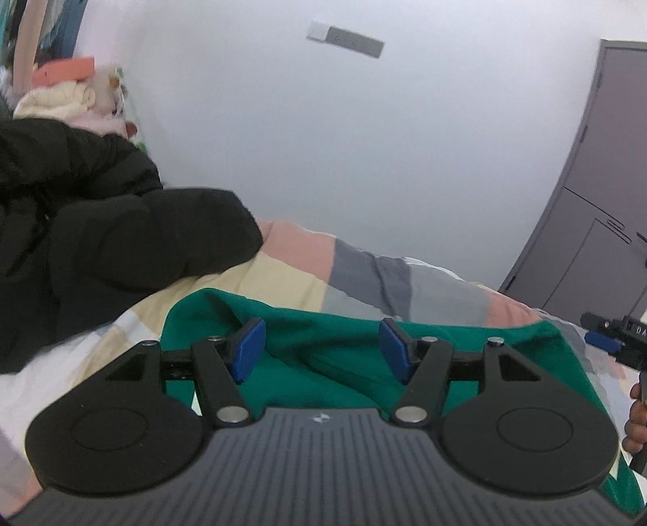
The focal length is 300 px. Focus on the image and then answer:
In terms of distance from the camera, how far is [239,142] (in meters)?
1.349

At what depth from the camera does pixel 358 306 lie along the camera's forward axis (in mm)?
469

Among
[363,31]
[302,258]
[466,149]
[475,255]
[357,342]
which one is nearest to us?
[357,342]

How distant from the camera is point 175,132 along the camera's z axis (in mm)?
1311

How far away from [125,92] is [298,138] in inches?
39.38

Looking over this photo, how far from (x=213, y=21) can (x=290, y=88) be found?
0.538 metres

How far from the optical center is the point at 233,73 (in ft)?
3.836

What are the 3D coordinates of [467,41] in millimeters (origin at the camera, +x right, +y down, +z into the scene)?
(661, -1033, 1043)

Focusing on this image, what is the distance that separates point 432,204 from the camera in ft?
4.873

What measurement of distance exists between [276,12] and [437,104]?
871 millimetres

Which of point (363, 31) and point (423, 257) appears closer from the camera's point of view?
point (363, 31)

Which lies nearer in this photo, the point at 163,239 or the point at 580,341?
the point at 163,239

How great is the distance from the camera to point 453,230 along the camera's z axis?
1550mm

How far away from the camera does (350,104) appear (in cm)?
124.7

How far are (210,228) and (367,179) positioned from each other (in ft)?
3.750

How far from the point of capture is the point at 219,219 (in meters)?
0.426

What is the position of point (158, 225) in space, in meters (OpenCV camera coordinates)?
(-0.224, -0.044, 0.353)
